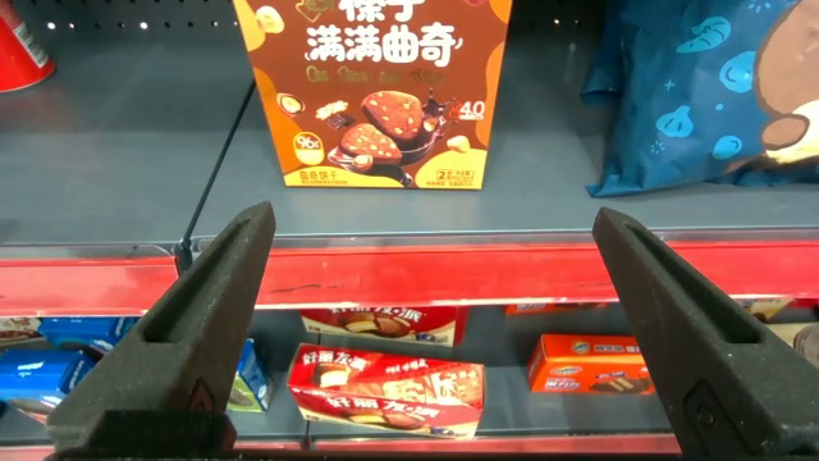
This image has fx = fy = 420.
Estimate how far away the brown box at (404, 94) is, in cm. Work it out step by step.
Real size ≈ 13.0 cm
Edge pixels: (261, 94), (495, 94)
Size in the image = 495 − 261 = 234 px
Depth = focal length × real size / size in the image = 420 × 13.0 / 234 = 23.3 cm
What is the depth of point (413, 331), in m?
0.613
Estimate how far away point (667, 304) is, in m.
0.088
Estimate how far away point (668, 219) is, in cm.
26.6
